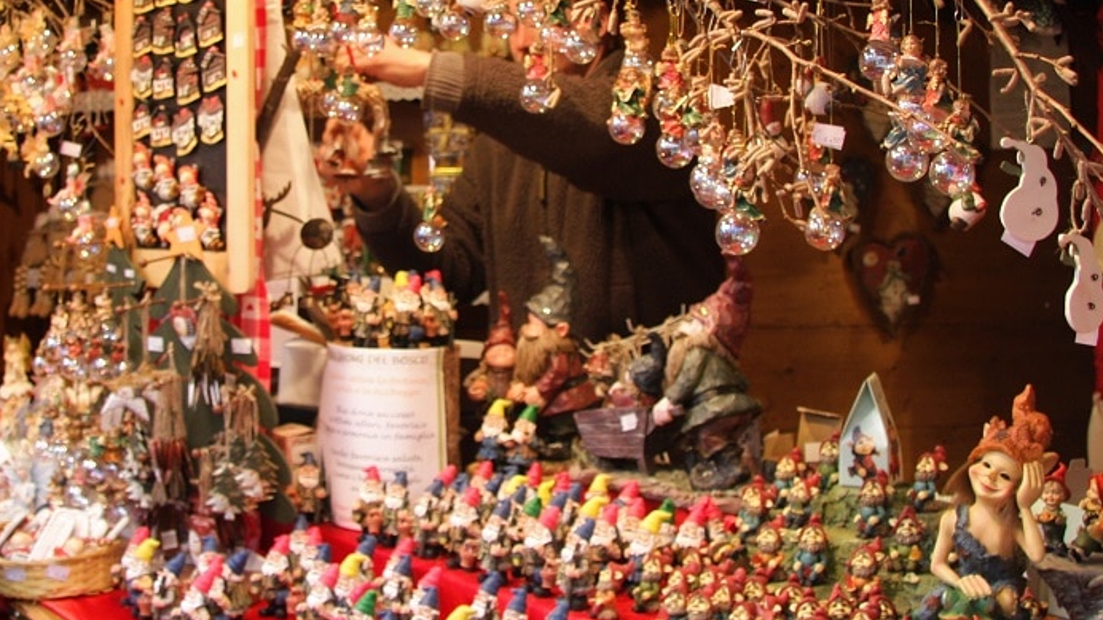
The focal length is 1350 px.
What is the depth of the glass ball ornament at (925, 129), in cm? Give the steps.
Edges: (924, 103), (924, 152)
Actual size ≈ 6.3 cm
Apparent size = 152 − 103 = 49 px
Distance from the camera = focal length × actual size / apparent size = 1350 × 6.3 / 49 = 173.6 cm
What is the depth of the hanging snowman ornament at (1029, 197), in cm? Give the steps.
Edges: (1030, 142), (1029, 256)
Actual size ≈ 14.1 cm
Apparent size = √((1030 − 1029)² + (256 − 142)²) = 114 px
Distance from the camera = focal length × actual size / apparent size = 1350 × 14.1 / 114 = 167.0 cm
